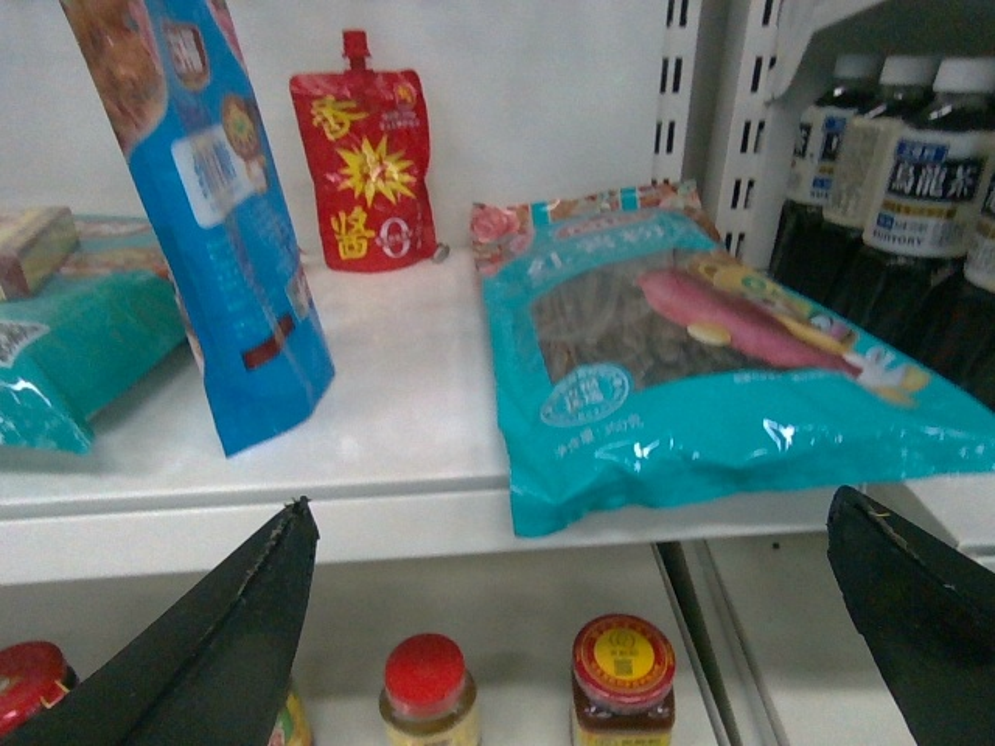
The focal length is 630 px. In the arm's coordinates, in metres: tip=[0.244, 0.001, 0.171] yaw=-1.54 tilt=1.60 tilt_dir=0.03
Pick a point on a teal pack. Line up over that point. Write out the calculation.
Teal pack: at (700, 344)
Where the gripper would land: below the image
Offset right in the image ≈ 0.081 m
Offset up in the image ≈ 0.187 m
Image right, in the arm's axes = (cos(yaw), sin(yaw)) = (cos(-1.54), sin(-1.54)) = (0.031, -1.000)
Image up, in the arm's axes = (-sin(yaw), cos(yaw)) = (1.000, 0.031)
Move = offset right · image right + offset up · image up = 0.081 · (0.031, -1.000) + 0.187 · (1.000, 0.031) = (0.190, -0.075) m
Target = tip + move = (0.244, 0.001) + (0.190, -0.075) = (0.434, -0.074) m
Distance to move = √(0.190² + (-0.075)²) = 0.204 m
Already lined up (within 0.02 m)? 0.204 ≥ 0.02, so no
